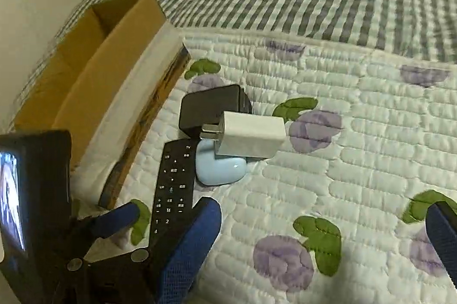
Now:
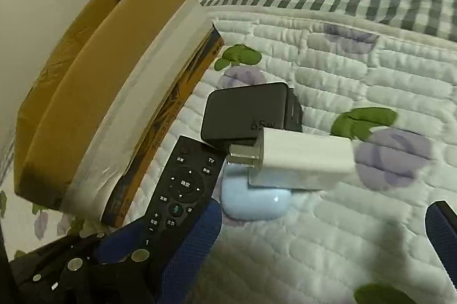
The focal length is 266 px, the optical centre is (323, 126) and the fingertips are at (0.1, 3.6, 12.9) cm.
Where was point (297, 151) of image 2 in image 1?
[248, 126]
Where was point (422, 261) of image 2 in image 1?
[340, 198]
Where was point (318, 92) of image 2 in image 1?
[263, 90]
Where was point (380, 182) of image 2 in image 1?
[306, 147]
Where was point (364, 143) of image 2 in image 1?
[295, 122]
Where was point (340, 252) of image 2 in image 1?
[281, 197]
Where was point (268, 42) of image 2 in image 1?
[225, 56]
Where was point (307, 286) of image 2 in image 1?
[260, 223]
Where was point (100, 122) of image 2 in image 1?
[101, 119]
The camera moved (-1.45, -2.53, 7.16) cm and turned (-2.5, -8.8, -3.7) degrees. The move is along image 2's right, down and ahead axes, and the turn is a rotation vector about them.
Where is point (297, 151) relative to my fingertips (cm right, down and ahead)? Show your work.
Match in image 1: (248, 126)
Lens distortion: small
With the camera's turn undone = (248, 126) rotated by (2.5, 8.8, 3.7) degrees = (291, 111)
Parallax in y = 111 - 151 = -40 px
Pixels from centre = 111 - 126 = -15 px
Depth = (focal length * move down - pixels from centre * move ahead) / parallax = (266 * (-2.53) - (-15) * 7.16) / (-40) = (-672.98 - (-107.4)) / (-40) = -565.58 / (-40) = 14.1 cm
Right of the camera = (x - centre x) * depth / focal length = (297 - 323) * 14.1 / 266 = -1.4 cm
Down from the camera = (y - centre y) * depth / focal length = (151 - 126) * 14.1 / 266 = 1.3 cm
Offset = (right, down, depth) - fingertips = (-1.4, 1.3, 14.1) - (0.1, 3.6, 12.9) = (-1.5, -2.3, 1.2) cm
Would the fingertips close on that exact spot? no
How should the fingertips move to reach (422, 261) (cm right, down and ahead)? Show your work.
Match in image 1: (340, 198)
Lens distortion: too large to triangulate
Depth: about 12.1 cm
Right of the camera: about 5.3 cm
Down from the camera: about 7.2 cm
Offset = (right, down, depth) - fingertips = (5.3, 7.2, 12.1) - (0.1, 3.6, 12.9) = (5.2, 3.6, -0.8) cm
Would the fingertips close on that exact spot? no
